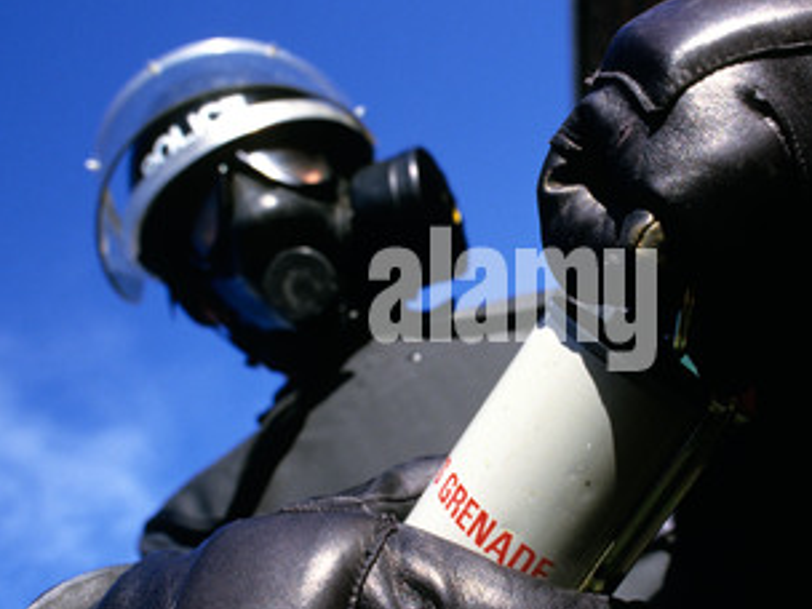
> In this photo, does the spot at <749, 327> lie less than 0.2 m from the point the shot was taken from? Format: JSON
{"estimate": false}
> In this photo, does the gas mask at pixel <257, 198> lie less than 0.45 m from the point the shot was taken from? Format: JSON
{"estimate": false}
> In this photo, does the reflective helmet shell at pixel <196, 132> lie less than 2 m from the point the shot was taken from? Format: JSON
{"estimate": true}
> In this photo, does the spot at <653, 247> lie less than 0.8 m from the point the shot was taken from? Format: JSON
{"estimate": true}
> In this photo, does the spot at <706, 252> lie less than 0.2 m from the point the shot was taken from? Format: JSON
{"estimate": false}
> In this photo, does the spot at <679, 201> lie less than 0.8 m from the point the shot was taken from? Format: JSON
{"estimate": true}
